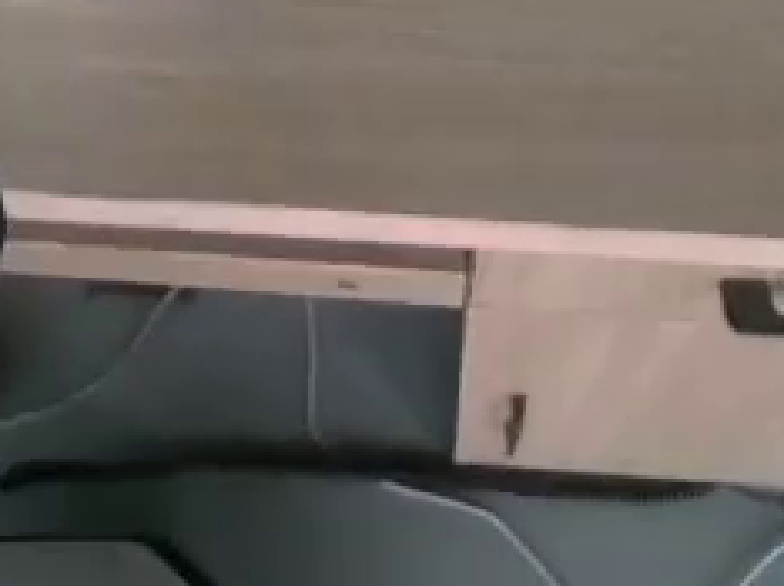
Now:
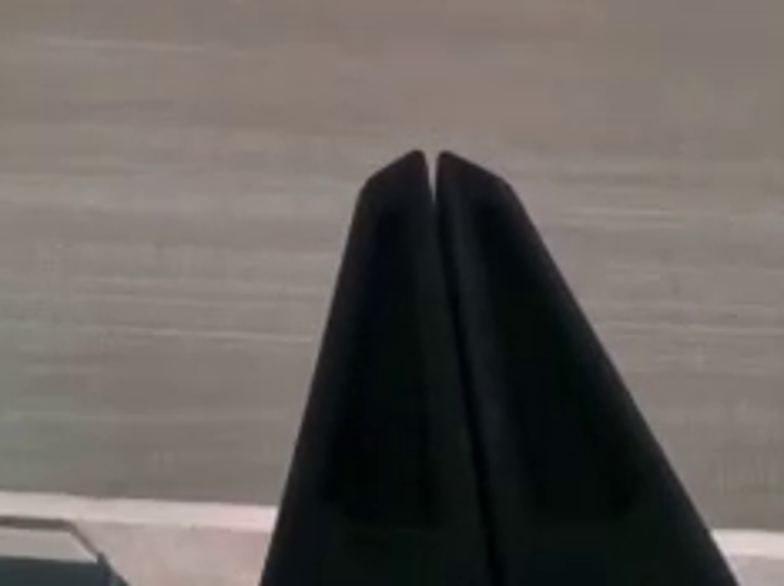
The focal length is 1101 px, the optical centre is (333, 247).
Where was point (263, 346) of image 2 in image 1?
[715, 87]
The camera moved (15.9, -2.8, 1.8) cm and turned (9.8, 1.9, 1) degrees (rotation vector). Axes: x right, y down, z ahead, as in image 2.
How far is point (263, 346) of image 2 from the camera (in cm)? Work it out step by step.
Same point in image 1: (715, 87)
Lens distortion: small
Without the rotation = (715, 87) rotated by (-9.8, -1.9, -1) degrees = (670, 271)
Disparity in x = 670 - 263 = 407 px
Pixels from centre = 670 - 333 = 337 px
Depth = (focal length * move right - pixels from centre * move ahead) / disparity = (1101 * 15.9 - 337 * 1.8) / 407 = (17505.9 - 606.6) / 407 = 16899.3 / 407 = 41.5 cm
